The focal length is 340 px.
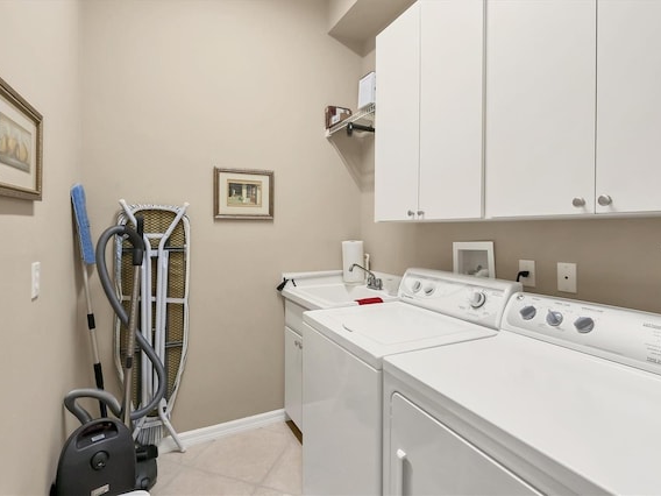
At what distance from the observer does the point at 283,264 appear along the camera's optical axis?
2423 mm

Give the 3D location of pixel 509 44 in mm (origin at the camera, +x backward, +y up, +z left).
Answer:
(-1228, 726, -639)

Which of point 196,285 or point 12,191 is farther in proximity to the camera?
point 196,285

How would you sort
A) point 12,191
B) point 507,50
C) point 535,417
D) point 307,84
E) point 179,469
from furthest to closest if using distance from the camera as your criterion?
point 307,84 → point 179,469 → point 507,50 → point 12,191 → point 535,417

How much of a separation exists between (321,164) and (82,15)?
5.21 ft

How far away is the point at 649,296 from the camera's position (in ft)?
3.74

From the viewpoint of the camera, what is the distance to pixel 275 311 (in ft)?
7.86

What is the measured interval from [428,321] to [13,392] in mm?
1428

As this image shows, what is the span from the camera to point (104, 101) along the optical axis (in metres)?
1.92

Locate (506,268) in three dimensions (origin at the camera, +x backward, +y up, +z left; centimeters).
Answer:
(-163, -10, -83)

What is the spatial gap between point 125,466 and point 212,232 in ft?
4.19

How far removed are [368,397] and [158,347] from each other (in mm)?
1485

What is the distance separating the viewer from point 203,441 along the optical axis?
2.18 metres

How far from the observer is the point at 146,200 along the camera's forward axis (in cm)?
203

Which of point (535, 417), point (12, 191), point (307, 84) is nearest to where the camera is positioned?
point (535, 417)

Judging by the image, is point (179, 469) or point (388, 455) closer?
point (388, 455)

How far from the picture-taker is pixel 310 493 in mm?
1563

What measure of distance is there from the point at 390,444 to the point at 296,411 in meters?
1.37

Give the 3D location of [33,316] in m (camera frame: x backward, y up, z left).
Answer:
(-1.18, -0.24, 1.03)

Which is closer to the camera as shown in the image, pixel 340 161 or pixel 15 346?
pixel 15 346

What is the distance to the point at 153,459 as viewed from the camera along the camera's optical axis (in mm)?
1884

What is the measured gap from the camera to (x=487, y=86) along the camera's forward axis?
52.1 inches

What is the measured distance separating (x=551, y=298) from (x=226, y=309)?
181 centimetres
